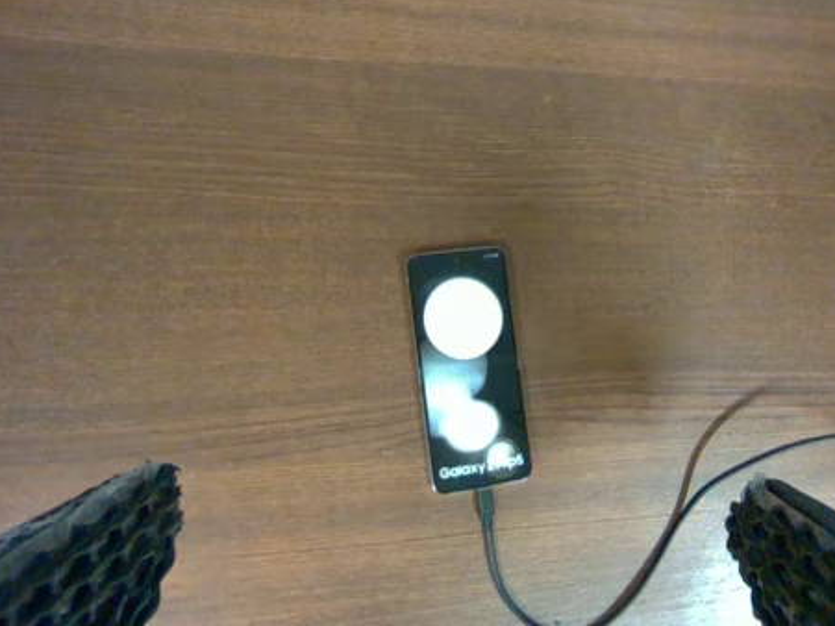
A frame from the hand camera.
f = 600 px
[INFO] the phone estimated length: 16 cm
